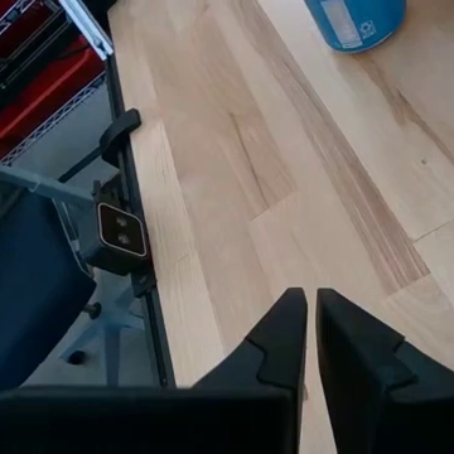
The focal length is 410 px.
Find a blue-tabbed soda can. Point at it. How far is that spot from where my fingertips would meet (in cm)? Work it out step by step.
Where the fingertips would meet: pixel (310, 299), depth ≈ 10.9 cm
Blue-tabbed soda can: pixel (358, 23), depth ≈ 28.9 cm
Forward = object depth - fingertip depth = 28.9 - 10.9 = 18.0 cm
Right of the fingertips ≈ 5.2 cm
Down from the fingertips ≈ -16.5 cm
Total distance = √(forward² + right² + down²) = √(18.0² + 5.2² + (-16.5)²) = 25.0 cm
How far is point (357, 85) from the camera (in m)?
0.303
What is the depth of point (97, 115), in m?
1.999
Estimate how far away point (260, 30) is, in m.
0.388
